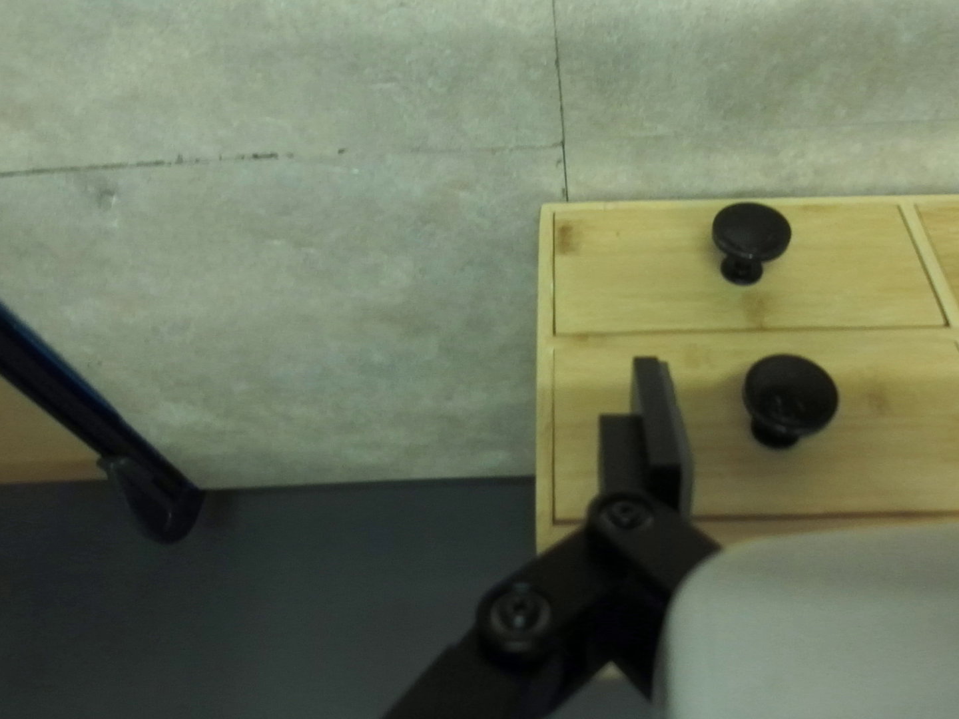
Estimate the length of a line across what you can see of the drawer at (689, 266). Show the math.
Real size: about 15.6 cm
Edges: (552, 269), (921, 261)
Size in the image = sqrt((921 - 552)^2 + (269 - 261)^2) = 369 px
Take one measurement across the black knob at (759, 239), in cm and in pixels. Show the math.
Real size: about 3.0 cm
Edges: (719, 250), (790, 231)
Size in the image = sqrt((790 - 719)^2 + (250 - 231)^2) = 73 px
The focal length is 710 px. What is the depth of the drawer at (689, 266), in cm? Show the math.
Depth = focal length * real size / size in the image = 710 * 15.6 / 369 = 30.0 cm
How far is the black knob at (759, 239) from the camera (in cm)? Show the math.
Depth = focal length * real size / size in the image = 710 * 3.0 / 73 = 29.2 cm
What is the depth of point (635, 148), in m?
0.306
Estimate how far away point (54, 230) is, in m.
0.337
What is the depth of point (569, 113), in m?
0.291
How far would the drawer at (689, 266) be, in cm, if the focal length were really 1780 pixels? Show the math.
Depth = focal length * real size / size in the image = 1780 * 15.6 / 369 = 75.3 cm
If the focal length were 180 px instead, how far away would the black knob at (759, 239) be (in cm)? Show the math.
Depth = focal length * real size / size in the image = 180 * 3.0 / 73 = 7.4 cm
